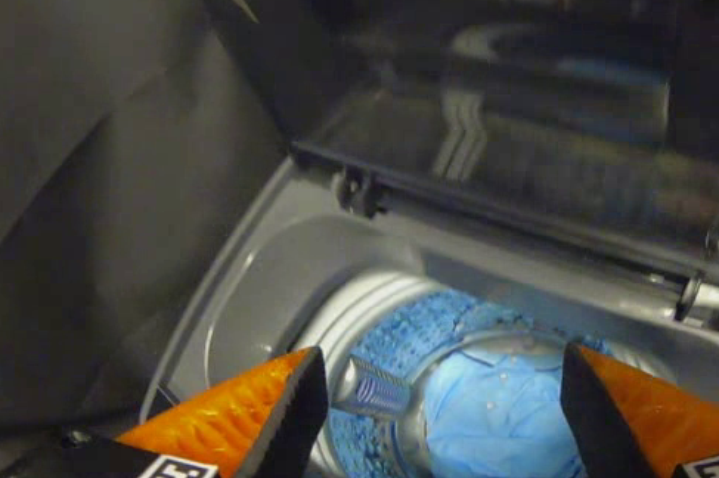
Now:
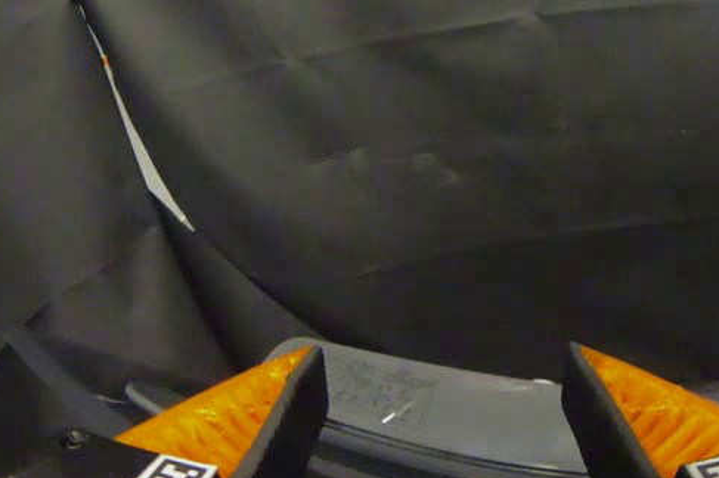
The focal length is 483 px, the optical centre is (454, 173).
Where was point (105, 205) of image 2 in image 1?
[174, 3]
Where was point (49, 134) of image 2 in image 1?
out of view
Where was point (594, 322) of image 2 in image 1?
hidden
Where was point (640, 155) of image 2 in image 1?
out of view
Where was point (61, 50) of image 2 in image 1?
out of view
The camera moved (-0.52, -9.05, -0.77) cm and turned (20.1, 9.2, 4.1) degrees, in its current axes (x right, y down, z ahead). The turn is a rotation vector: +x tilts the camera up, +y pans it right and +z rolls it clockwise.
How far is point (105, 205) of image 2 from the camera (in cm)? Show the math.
Match in image 1: (174, 3)
Lens distortion: too large to triangulate
Depth by eye: about 54.1 cm
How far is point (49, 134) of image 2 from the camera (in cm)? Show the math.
Match in image 1: out of view, so can't triangulate
Depth by eye: about 47.3 cm
